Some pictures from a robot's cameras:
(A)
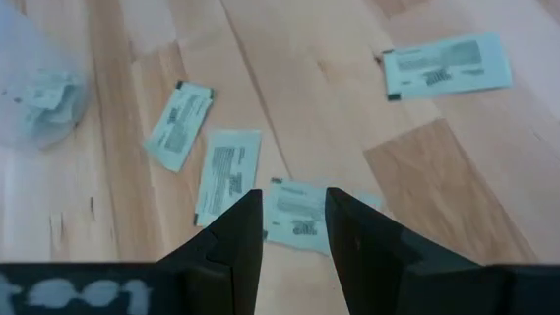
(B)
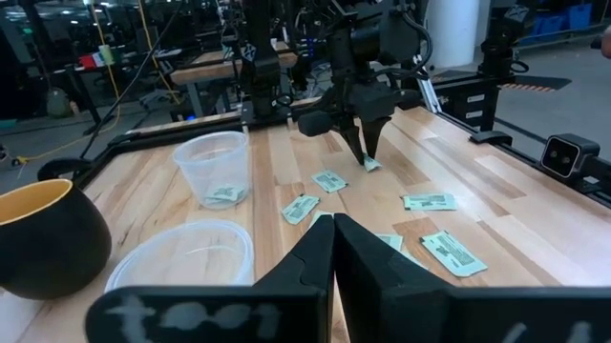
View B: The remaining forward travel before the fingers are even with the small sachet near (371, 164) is 38 cm.
